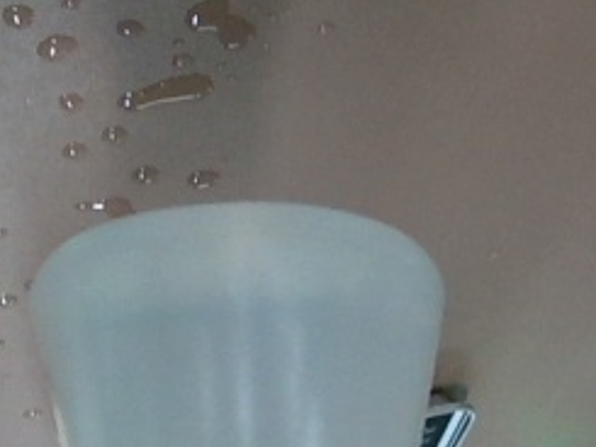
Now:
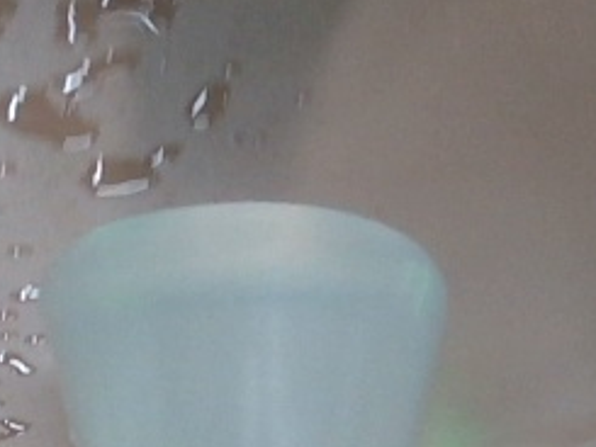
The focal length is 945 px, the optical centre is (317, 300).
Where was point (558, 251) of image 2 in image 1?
out of view
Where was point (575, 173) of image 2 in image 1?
out of view
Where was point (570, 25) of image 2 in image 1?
out of view
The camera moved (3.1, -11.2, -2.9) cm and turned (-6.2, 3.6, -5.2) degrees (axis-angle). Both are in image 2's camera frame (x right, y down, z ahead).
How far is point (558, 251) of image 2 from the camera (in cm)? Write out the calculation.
In image 1: out of view, so can't triangulate
Estimated depth ≈ 41.7 cm
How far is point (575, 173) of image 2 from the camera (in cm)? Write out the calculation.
In image 1: out of view, so can't triangulate
Estimated depth ≈ 35.8 cm
